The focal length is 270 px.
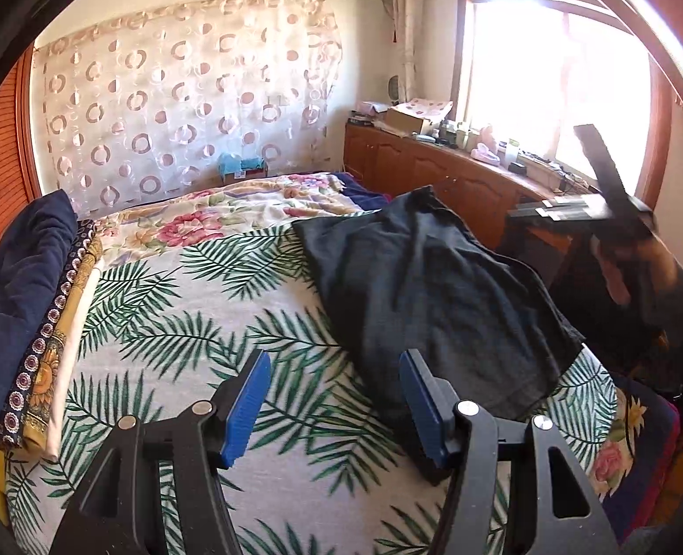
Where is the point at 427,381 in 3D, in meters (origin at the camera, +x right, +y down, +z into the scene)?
(0.031, 0.037, 0.089)

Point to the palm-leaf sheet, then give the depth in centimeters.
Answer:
(200, 345), 21.4 centimeters

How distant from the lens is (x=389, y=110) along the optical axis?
5.510 ft

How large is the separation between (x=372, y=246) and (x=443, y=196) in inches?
52.83

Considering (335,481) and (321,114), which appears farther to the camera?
(321,114)

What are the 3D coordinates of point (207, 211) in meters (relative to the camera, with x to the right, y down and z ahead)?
(-0.548, -0.277, 1.000)

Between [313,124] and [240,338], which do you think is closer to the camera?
[240,338]

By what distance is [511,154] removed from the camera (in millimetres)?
1284

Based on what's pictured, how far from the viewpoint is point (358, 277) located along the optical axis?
0.976ft

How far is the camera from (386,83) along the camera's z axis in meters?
1.924

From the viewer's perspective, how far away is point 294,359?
21.5cm

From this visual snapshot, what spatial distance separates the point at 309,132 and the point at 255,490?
2183mm

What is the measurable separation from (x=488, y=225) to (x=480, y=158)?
413 mm

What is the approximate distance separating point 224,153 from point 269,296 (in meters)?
1.862

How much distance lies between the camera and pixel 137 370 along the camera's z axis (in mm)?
181

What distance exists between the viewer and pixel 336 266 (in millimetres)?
314

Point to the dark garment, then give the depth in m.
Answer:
(434, 296), 0.278 m

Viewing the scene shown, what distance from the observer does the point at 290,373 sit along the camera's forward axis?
0.205 m

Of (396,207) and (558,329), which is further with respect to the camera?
(396,207)
